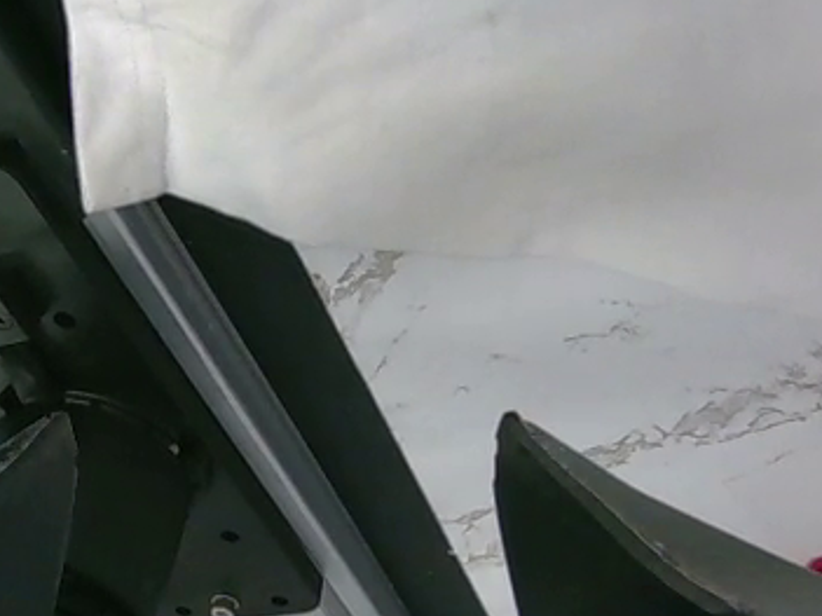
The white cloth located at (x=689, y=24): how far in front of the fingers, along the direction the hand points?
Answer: About 7.9 centimetres, forward only.
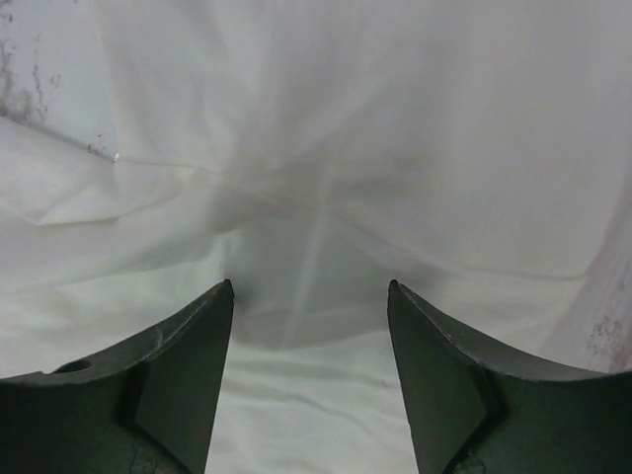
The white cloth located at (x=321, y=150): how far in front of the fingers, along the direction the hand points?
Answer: About 3.5 centimetres, forward only.
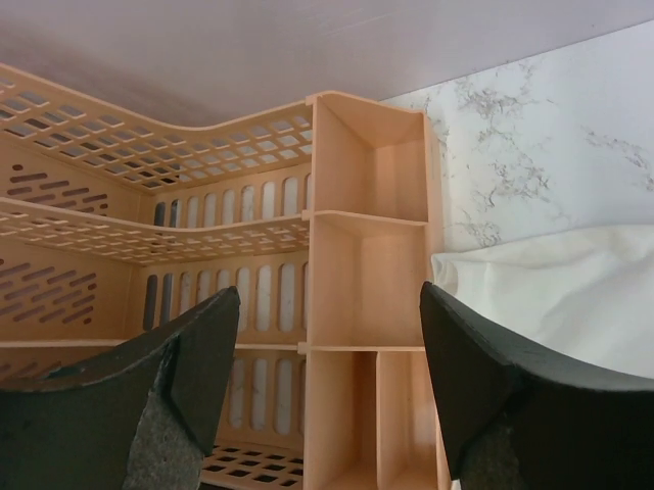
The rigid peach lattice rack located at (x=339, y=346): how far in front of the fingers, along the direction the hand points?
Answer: About 1.9 centimetres, forward only.
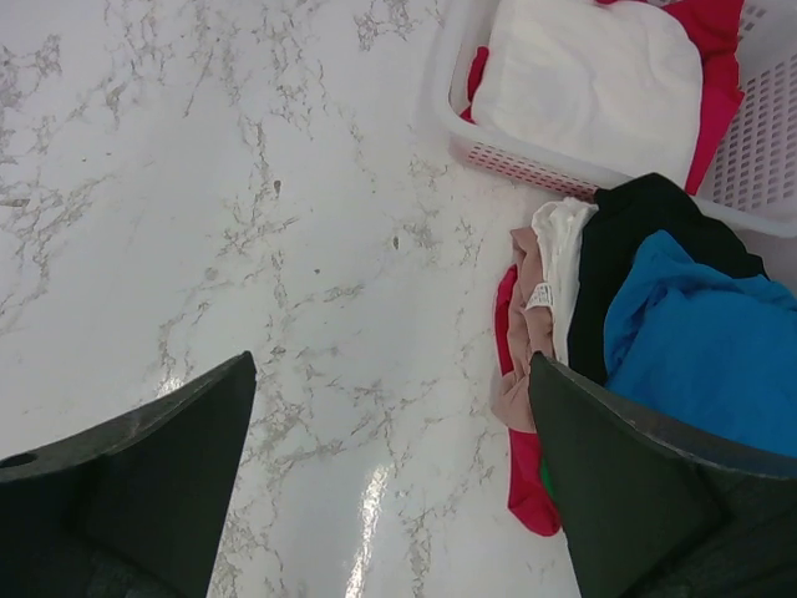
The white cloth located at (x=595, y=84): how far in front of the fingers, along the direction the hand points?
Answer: About 38.5 centimetres, forward only.
